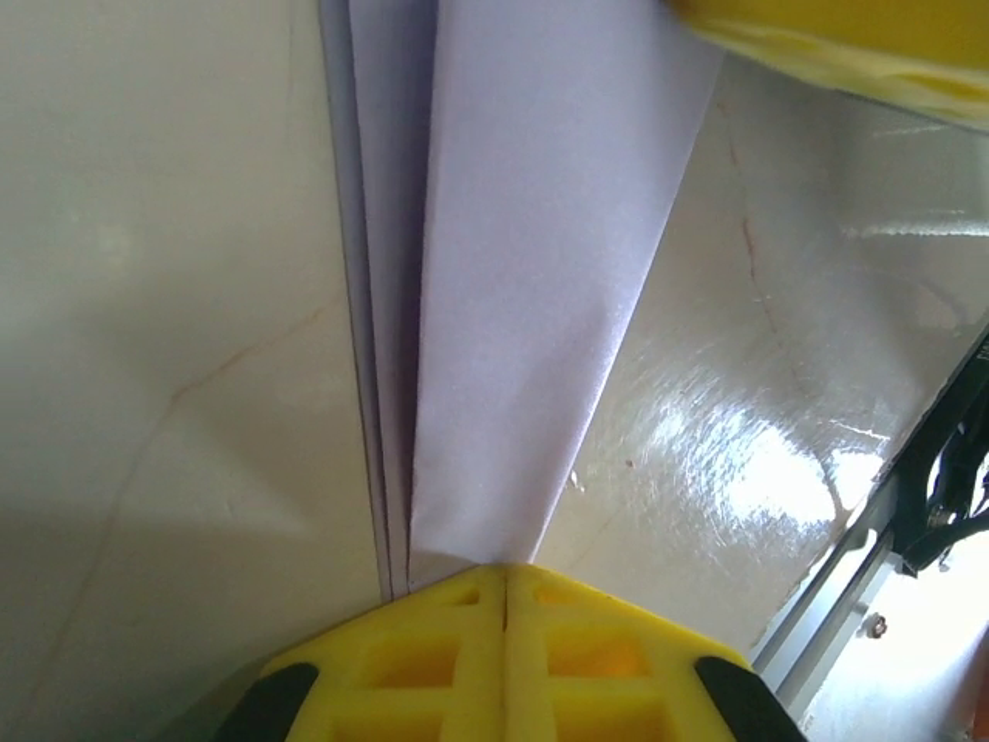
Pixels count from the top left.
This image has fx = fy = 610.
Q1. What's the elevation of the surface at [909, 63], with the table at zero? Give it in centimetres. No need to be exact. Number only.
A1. 4

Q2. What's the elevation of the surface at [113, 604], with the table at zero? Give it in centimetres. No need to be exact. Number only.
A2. 0

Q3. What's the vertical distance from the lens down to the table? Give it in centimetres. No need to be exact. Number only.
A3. 6

